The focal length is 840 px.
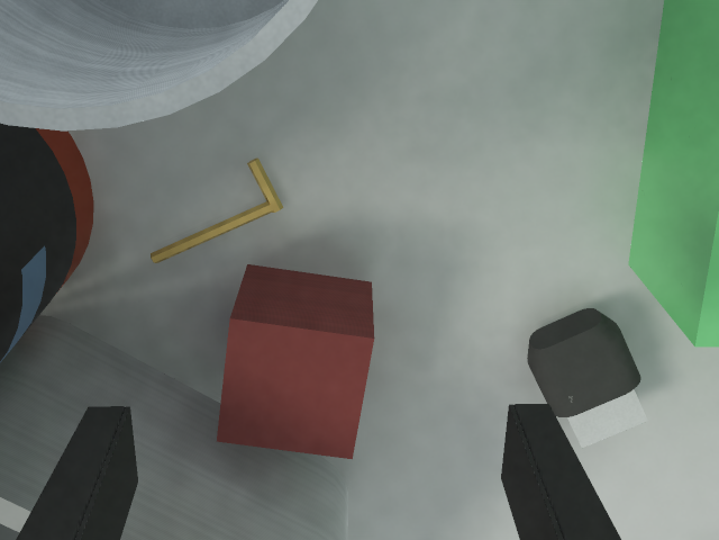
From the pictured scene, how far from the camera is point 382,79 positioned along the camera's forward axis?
20.8cm

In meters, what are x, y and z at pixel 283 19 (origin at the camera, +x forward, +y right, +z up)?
(0.107, -0.010, 0.032)

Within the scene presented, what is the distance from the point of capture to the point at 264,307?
0.666ft

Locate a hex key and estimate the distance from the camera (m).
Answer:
(229,223), 0.219 m

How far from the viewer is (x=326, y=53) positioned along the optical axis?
0.674 feet

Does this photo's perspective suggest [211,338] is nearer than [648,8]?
No

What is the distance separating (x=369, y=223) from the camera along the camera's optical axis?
0.728 feet

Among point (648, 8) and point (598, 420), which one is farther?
point (598, 420)

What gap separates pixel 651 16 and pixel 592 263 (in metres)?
0.07

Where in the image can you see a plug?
[586, 375]

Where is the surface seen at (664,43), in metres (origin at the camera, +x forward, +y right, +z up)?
(0.201, 0.073, 0.054)

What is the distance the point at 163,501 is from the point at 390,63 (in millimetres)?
118

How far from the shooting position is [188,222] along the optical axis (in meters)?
0.22

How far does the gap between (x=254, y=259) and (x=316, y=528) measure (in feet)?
0.24

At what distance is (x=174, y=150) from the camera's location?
214 mm

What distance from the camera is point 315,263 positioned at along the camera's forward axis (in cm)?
22.6

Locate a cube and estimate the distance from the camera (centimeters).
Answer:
[297,362], 19.9 centimeters

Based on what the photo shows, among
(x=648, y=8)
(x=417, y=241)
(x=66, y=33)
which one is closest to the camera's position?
(x=66, y=33)

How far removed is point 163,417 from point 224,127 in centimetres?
7.8

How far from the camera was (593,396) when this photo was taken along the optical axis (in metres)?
0.23
